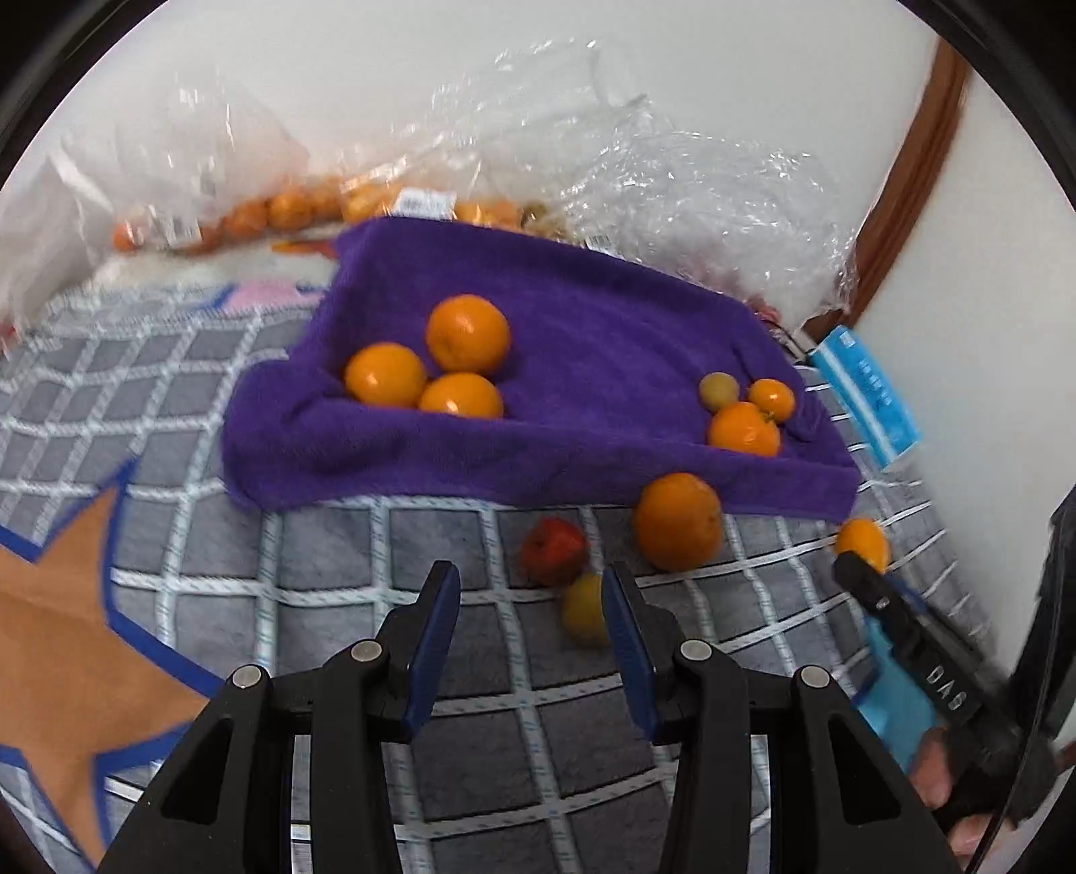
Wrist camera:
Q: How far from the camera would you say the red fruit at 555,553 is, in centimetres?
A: About 13.7 cm
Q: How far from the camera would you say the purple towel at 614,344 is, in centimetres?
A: About 26.3 cm
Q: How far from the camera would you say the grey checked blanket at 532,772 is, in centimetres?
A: About 10.0 cm
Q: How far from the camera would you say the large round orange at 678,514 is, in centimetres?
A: About 15.1 cm
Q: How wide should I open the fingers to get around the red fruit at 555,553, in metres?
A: About 0.023 m
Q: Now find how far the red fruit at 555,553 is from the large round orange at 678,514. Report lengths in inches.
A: About 2.0 in
